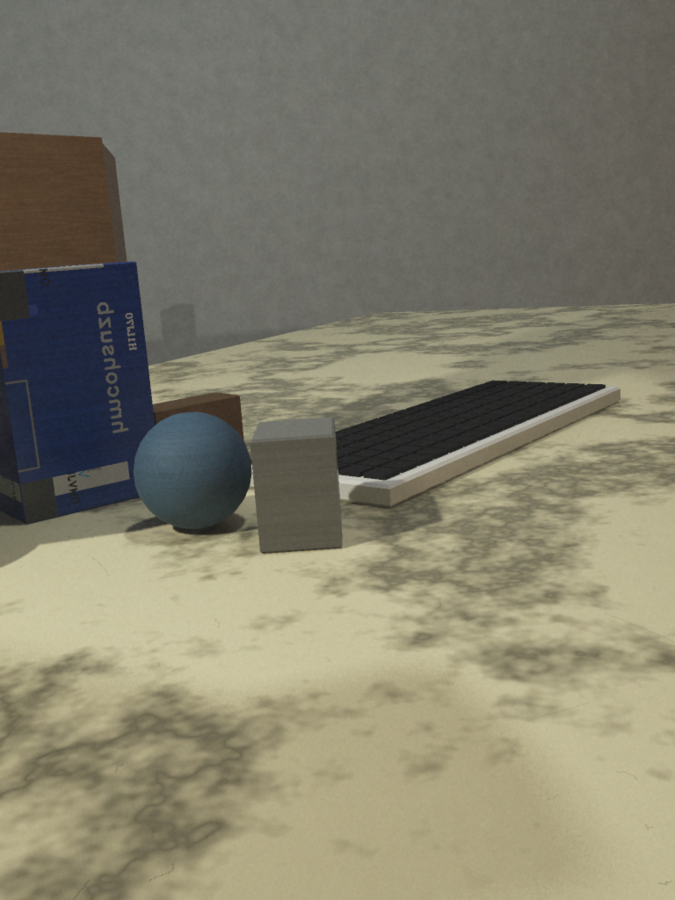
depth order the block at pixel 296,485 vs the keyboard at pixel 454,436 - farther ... keyboard
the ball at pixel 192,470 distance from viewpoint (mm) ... 503
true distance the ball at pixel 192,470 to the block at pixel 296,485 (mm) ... 63
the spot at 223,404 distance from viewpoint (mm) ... 663
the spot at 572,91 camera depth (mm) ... 4048
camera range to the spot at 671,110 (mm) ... 4127
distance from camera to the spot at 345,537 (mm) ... 503
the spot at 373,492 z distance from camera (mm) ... 555
